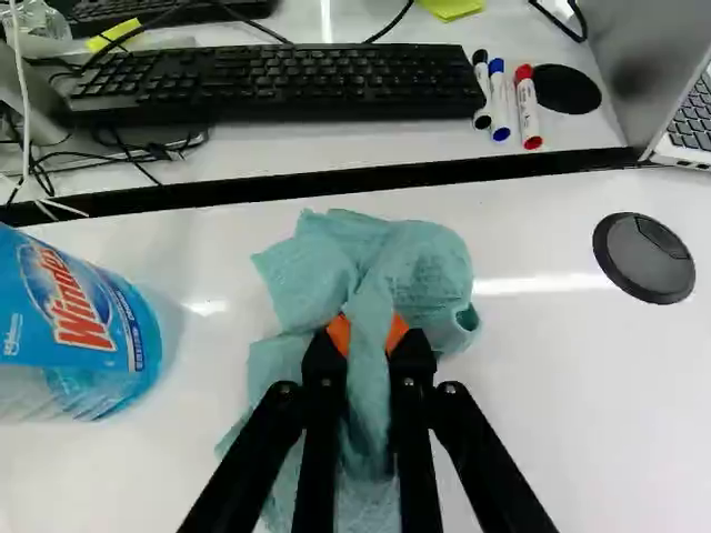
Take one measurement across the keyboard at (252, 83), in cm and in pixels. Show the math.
Actual span ~ 42.6 cm
Edges: (74, 88), (475, 78)
Span in the image = sqrt((475 - 74)**2 + (88 - 78)**2) = 401 px
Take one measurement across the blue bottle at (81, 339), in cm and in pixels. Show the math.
Actual span ~ 9.9 cm
Edges: (81, 261), (81, 419)
Span in the image = 419 - 261 = 158 px
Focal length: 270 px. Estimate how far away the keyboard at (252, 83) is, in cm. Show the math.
Depth = focal length * actual span / span in the image = 270 * 42.6 / 401 = 28.7 cm
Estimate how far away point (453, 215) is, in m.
0.250
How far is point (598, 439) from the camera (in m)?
0.179
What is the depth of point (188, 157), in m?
0.274
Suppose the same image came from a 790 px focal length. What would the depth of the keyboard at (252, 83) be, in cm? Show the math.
Depth = focal length * actual span / span in the image = 790 * 42.6 / 401 = 83.9 cm
